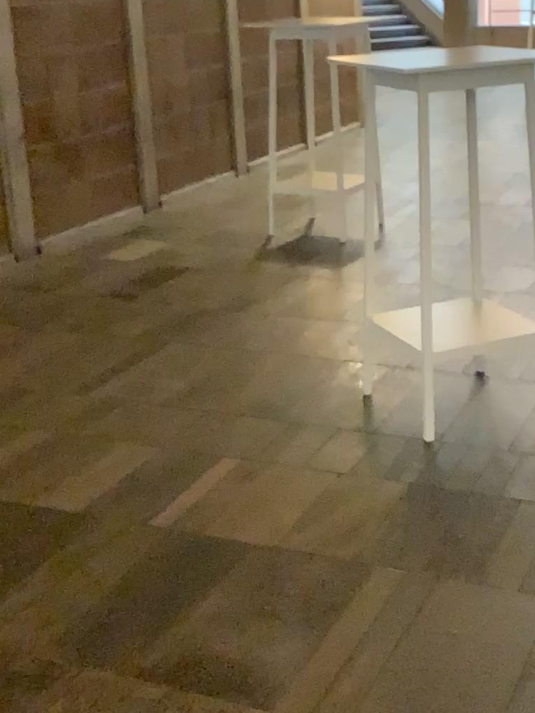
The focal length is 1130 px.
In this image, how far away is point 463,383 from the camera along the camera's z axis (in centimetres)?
394

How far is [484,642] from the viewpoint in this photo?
2552 mm

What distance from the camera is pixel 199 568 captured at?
294 cm

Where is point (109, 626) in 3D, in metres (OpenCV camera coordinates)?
(-0.36, 0.62, 2.72)

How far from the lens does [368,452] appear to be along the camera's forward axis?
3.52 m

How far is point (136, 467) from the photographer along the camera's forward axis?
3.53 meters

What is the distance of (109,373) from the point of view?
4299 mm

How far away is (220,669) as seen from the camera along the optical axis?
2537 mm

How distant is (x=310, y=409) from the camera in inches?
152

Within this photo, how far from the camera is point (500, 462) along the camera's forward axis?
3.38 metres
